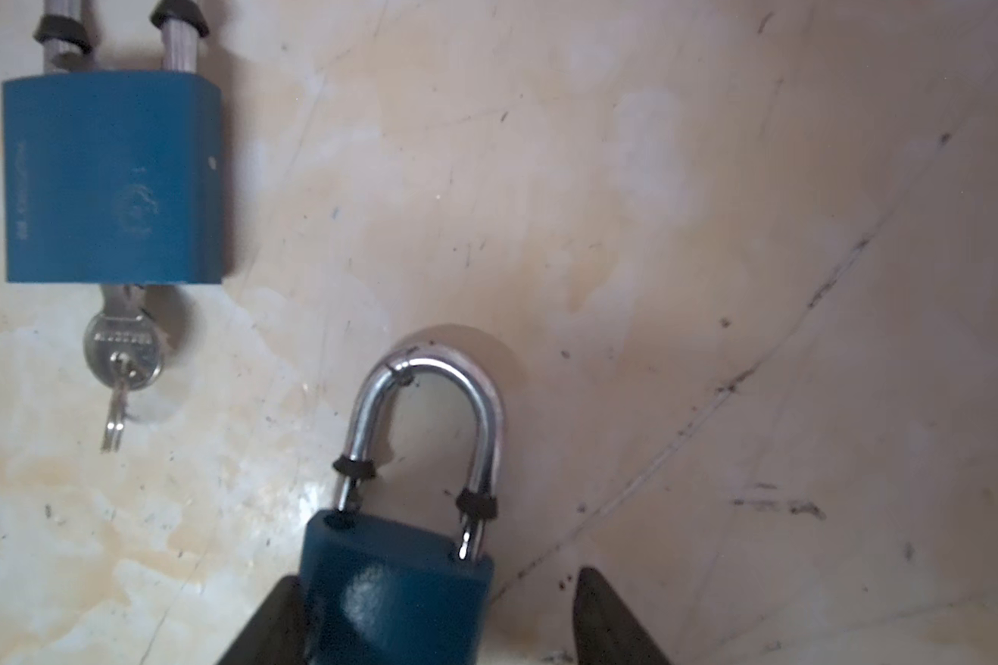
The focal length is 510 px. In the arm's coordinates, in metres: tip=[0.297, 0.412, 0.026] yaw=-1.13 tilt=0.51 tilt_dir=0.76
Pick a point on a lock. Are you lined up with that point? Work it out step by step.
Lock: pixel (397, 649)
Spot straight below the gripper: (429, 610)
Offset right in the picture ≈ -0.006 m
Offset up in the picture ≈ -0.006 m
Picture right, in the arm's axes = (cos(yaw), sin(yaw)) = (cos(-1.13), sin(-1.13)) = (0.427, -0.904)
Picture up, in the arm's axes = (-sin(yaw), cos(yaw)) = (0.904, 0.427)
Move = offset right × picture right + offset up × picture up = -0.006 × (0.427, -0.904) + (-0.006) × (0.904, 0.427) = (-0.008, 0.003) m
New position = tip + move = (0.297, 0.412) + (-0.008, 0.003) = (0.289, 0.415) m
Length of the move = √((-0.008)² + 0.003²) = 0.009 m
Lined up (within 0.02 m)? 0.009 < 0.02, so yes
